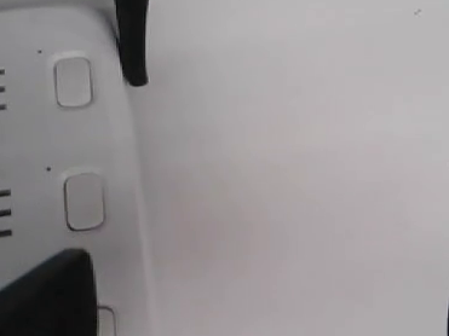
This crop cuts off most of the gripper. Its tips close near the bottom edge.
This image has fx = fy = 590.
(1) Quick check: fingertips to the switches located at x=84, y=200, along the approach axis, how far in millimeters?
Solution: 70 mm.
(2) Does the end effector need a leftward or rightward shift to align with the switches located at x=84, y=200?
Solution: Should be left.
